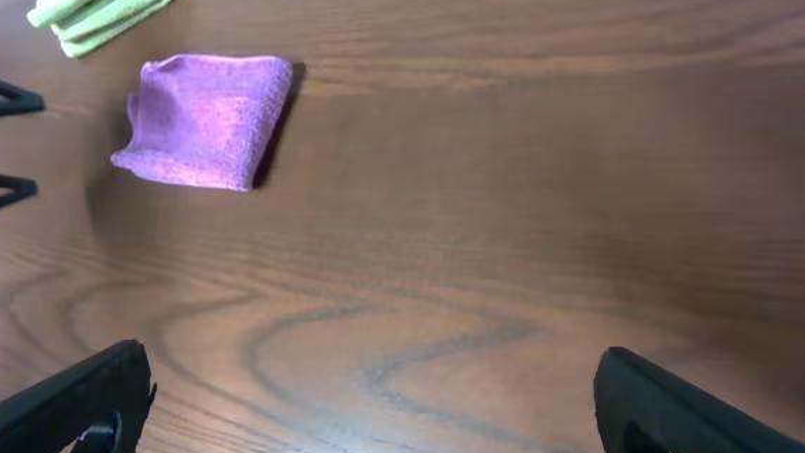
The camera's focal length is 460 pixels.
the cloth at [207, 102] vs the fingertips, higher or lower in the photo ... higher
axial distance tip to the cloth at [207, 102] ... 33.7 centimeters
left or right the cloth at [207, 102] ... left
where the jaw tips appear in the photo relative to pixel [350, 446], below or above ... above
